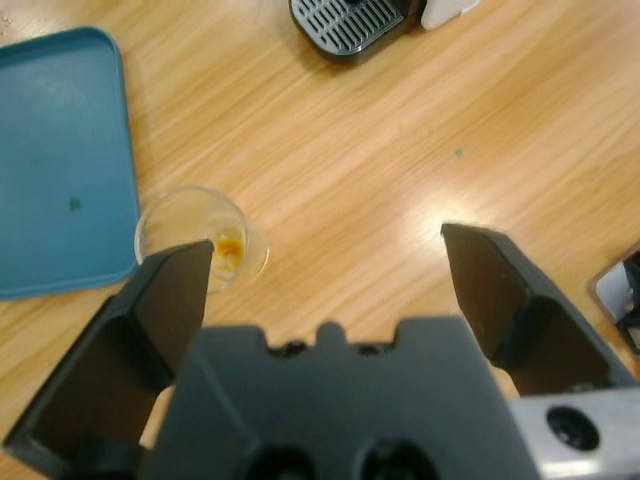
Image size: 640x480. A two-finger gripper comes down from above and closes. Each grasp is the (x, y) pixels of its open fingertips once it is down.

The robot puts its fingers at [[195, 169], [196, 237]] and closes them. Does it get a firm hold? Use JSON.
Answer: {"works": true}

